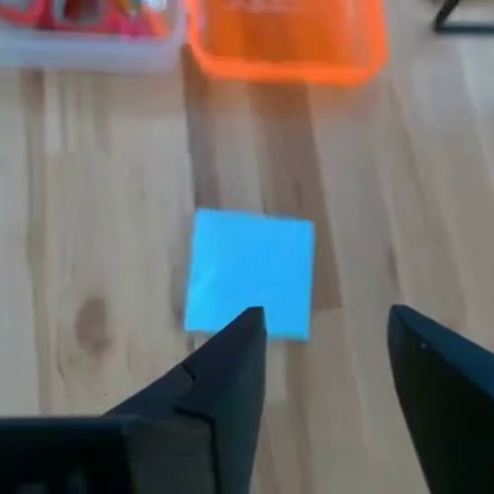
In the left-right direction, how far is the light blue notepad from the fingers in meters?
0.036 left
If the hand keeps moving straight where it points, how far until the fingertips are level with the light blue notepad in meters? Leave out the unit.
0.160
